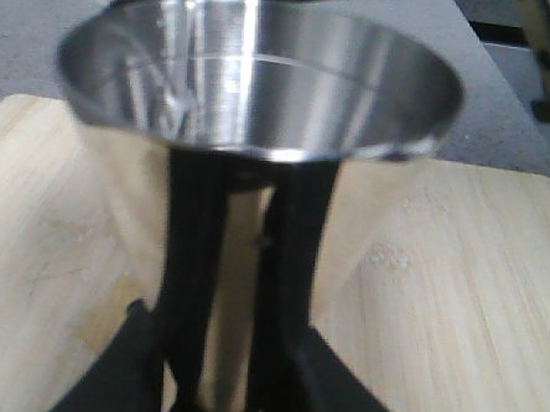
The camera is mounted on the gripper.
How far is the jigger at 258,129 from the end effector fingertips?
49 mm.
